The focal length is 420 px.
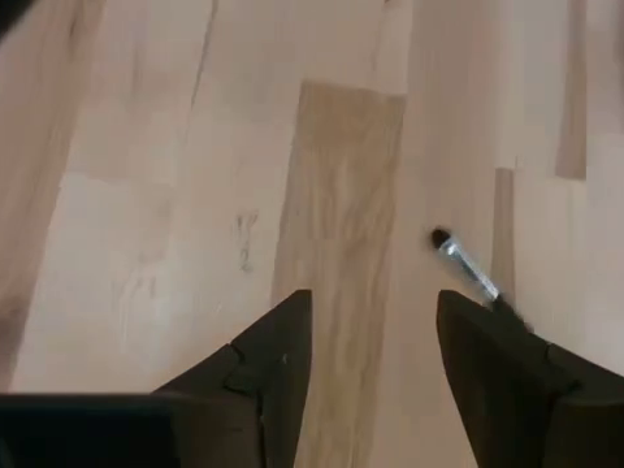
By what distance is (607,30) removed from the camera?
19.8cm

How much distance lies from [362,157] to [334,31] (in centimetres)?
6.0

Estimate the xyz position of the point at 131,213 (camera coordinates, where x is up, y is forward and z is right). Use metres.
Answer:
(0.008, 0.169, -0.070)

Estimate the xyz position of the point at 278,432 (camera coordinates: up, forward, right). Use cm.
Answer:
(-3.3, 7.1, -0.5)

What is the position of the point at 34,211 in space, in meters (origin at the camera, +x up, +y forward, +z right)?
(0.009, 0.167, -0.106)

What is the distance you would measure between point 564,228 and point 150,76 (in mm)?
190

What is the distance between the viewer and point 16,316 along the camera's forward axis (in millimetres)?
160

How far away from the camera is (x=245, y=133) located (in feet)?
0.583

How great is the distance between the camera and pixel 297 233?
17.2 centimetres

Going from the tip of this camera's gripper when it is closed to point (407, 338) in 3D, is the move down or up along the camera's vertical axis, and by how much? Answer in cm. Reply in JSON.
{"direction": "down", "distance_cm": 2.2}

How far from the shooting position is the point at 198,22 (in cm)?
18.5

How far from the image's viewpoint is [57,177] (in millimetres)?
170

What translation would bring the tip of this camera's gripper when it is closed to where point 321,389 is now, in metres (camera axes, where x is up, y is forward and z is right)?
(-0.040, 0.054, -0.013)

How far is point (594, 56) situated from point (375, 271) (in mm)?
153

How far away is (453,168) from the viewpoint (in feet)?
0.594

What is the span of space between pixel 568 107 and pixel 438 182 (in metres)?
0.076

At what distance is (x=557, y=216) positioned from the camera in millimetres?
180

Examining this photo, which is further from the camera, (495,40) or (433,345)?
(495,40)

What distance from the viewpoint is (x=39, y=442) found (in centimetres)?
3.8

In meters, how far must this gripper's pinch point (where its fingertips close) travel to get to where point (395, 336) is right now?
0.065

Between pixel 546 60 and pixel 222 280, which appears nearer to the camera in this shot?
pixel 222 280

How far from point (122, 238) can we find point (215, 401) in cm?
13.9

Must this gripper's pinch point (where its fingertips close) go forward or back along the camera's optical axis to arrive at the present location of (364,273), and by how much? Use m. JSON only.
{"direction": "forward", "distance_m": 0.063}
